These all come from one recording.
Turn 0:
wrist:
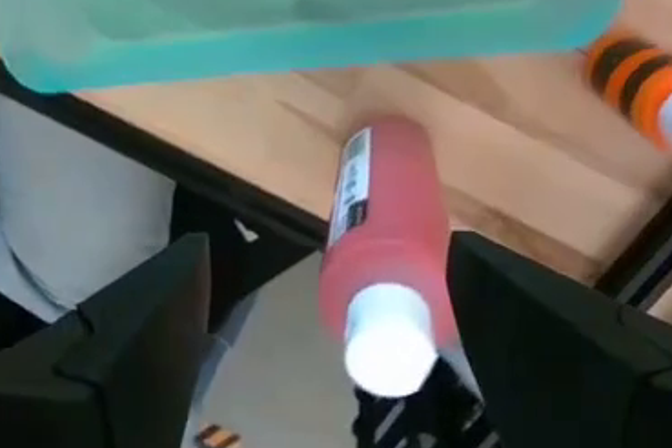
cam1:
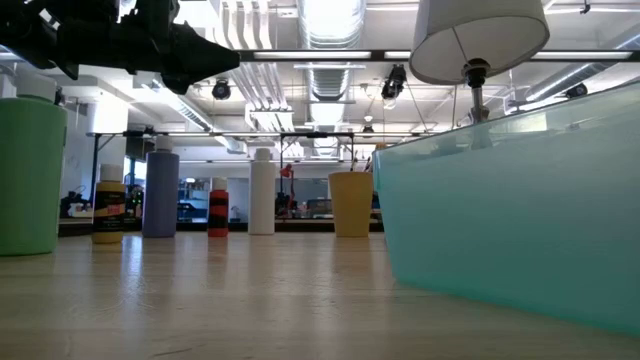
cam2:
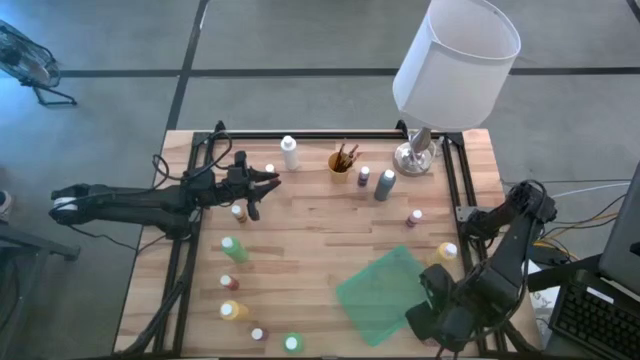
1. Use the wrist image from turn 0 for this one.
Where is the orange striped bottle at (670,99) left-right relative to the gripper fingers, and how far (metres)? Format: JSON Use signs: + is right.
{"right_m": 0.13}
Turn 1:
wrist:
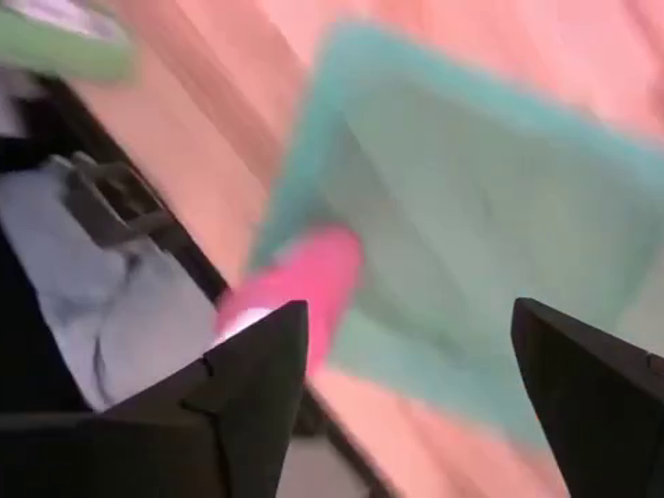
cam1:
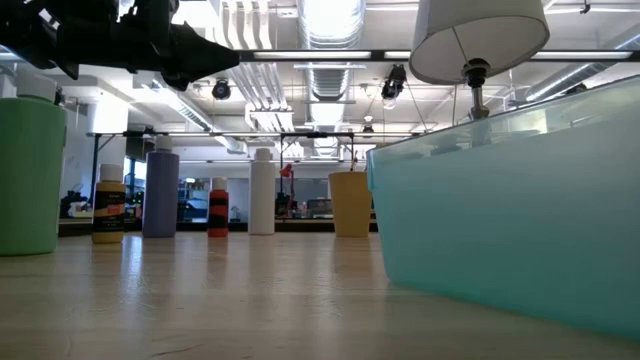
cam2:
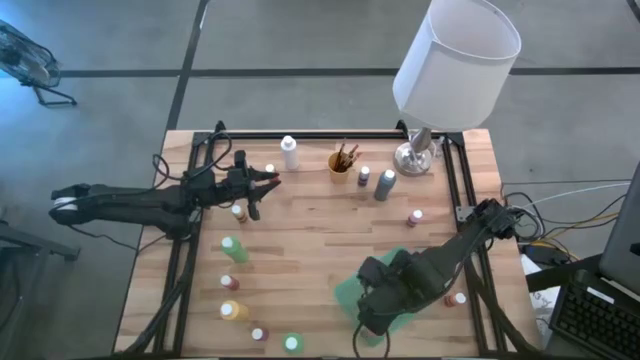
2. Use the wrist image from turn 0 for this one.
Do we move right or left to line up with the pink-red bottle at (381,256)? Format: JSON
{"result": "right"}
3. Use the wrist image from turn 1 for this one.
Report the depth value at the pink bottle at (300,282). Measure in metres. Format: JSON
{"result_m": 0.21}
